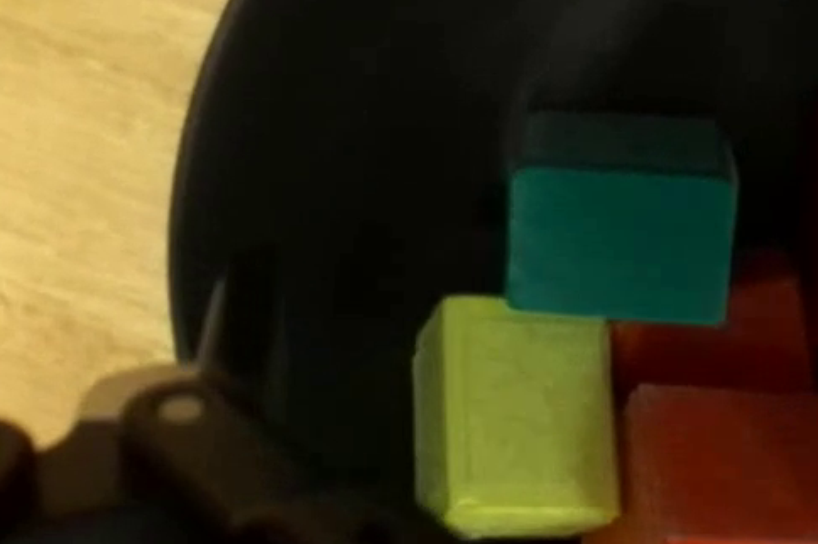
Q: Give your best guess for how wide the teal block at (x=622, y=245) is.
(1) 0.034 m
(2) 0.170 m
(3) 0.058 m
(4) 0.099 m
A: 1
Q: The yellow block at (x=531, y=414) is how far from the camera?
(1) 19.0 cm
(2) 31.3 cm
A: 1
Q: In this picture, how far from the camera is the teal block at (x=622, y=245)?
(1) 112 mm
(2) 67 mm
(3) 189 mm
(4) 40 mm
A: 3
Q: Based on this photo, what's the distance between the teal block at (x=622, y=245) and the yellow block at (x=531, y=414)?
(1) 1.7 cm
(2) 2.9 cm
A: 2
